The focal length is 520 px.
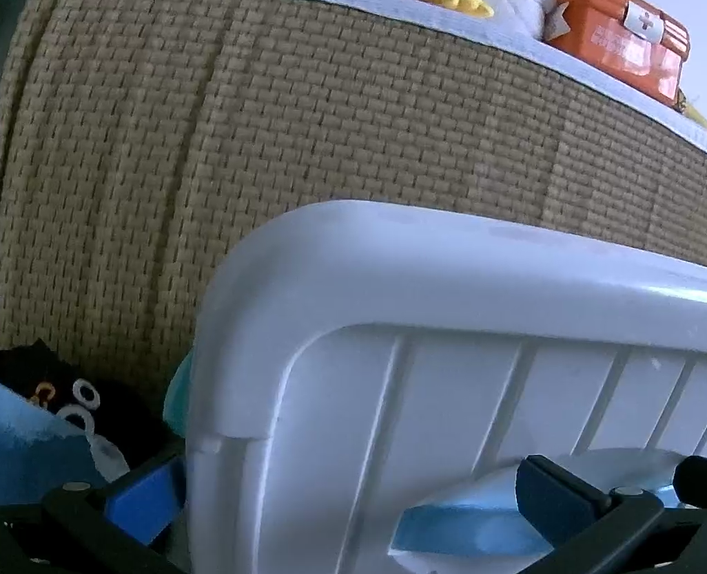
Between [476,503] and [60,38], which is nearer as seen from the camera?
[476,503]

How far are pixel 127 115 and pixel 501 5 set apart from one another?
0.395m

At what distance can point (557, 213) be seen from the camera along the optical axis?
0.486 meters

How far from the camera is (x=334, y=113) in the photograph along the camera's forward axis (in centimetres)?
42.8

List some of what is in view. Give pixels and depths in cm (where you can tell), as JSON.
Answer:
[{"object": "white ribbed plastic storage bin", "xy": [498, 285]}, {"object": "dark plush toy", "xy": [64, 396], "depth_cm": 32.7}, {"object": "woven straw-coloured wall", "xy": [291, 148], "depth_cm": 42.4}, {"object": "handle cutout", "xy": [464, 526], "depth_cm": 14.4}]

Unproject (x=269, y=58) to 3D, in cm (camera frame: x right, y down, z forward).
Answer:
(-7.1, -19.6, 40.6)

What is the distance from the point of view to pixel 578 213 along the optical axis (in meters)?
0.491

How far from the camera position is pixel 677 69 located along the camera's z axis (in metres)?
0.529

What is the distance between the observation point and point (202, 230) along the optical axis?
41.8 centimetres

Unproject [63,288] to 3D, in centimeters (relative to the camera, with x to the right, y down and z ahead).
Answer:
(-25.5, -0.4, 40.2)

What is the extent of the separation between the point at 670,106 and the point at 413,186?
397 mm

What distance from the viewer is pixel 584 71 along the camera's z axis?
463mm

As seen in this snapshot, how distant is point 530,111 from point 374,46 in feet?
0.532

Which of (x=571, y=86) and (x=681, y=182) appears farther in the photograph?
(x=681, y=182)

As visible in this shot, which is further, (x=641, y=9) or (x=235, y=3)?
(x=641, y=9)

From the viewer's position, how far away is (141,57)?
1.251 ft

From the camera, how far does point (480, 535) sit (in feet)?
0.470

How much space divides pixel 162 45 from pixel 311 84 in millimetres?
134
